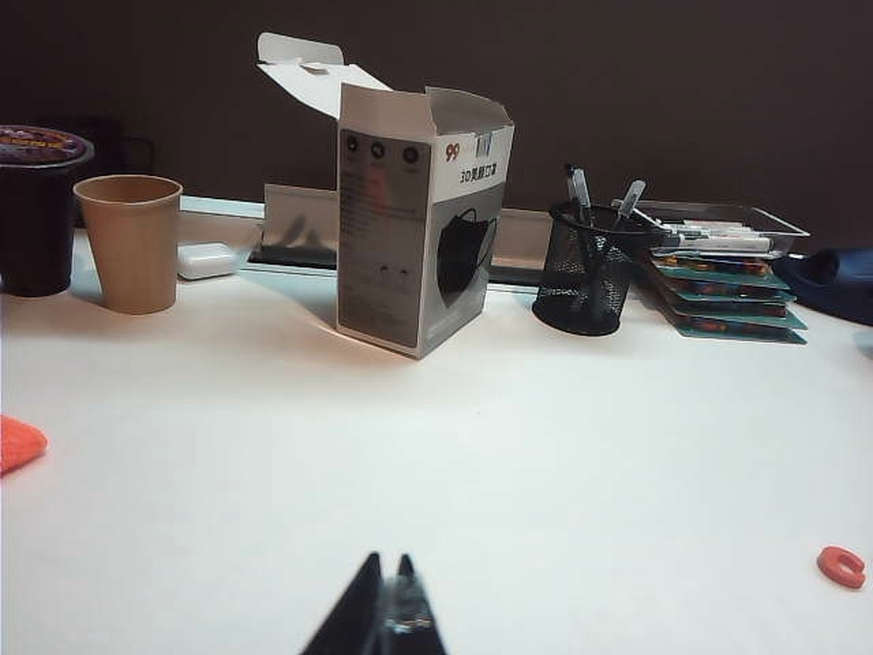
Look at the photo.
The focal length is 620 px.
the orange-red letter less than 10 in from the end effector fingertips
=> Nope.
